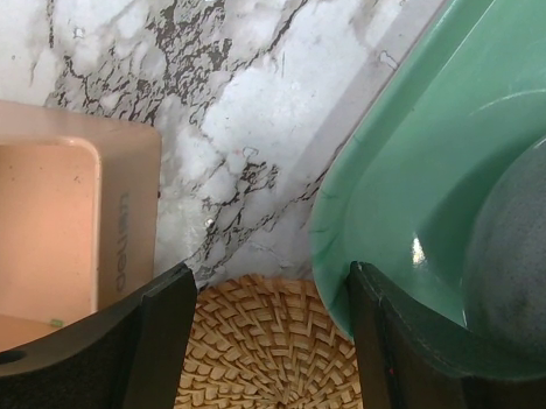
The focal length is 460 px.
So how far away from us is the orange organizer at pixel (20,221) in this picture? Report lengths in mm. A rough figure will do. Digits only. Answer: 168
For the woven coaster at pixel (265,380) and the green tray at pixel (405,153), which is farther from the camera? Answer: woven coaster
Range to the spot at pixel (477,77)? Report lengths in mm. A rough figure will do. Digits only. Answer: 135
